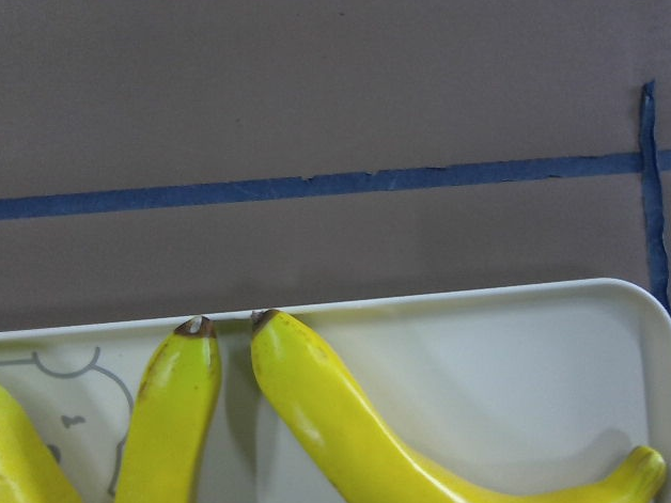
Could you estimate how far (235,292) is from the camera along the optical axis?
9.23 inches

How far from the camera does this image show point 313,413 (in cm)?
19.9

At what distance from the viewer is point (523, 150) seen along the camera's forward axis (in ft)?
0.781

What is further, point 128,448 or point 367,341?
point 367,341

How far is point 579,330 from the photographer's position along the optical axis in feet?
0.768

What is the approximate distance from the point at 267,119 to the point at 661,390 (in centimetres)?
22.5

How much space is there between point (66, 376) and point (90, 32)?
0.163 meters

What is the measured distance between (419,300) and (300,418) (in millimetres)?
74

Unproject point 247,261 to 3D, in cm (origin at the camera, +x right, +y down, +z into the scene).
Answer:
(-4.2, 0.5, 23.5)

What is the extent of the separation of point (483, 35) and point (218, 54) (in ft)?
0.418

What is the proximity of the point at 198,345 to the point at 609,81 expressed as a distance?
0.745 feet

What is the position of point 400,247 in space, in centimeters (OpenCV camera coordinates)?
(3.1, -0.2, 23.6)

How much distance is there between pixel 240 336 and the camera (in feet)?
0.764

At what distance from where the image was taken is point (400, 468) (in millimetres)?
196

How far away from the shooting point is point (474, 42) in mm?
240

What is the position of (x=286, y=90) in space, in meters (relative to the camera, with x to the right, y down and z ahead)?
(-0.023, -0.077, 0.238)

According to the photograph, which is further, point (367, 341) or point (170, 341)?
point (367, 341)

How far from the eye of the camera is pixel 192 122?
0.237 m

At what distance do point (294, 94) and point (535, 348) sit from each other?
6.54 inches

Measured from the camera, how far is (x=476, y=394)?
0.764 feet

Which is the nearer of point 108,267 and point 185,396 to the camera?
point 185,396
